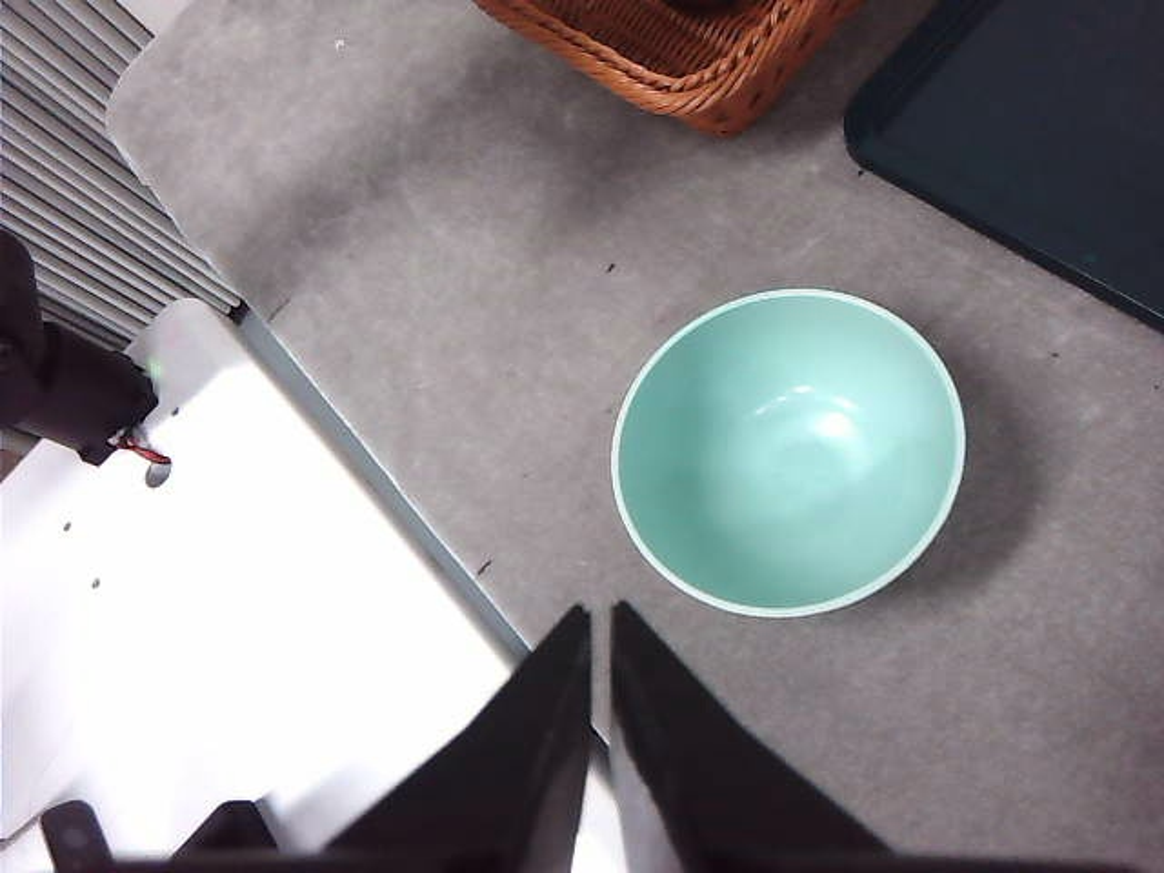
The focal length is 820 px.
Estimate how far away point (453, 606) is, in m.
0.372
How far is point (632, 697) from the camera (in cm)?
9.3
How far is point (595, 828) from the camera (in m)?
0.314
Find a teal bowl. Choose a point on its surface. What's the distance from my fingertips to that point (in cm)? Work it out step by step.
Where the fingertips would meet: at (603, 631), depth ≈ 12.3 cm
Teal bowl: at (790, 431), depth ≈ 33.7 cm
Forward = object depth − fingertip depth = 33.7 − 12.3 = 21.4 cm
Right of the fingertips ≈ 7.9 cm
Down from the fingertips ≈ -3.1 cm
Distance = √(forward² + right² + down²) = √(21.4² + 7.9² + (-3.1)²) = 23.0 cm
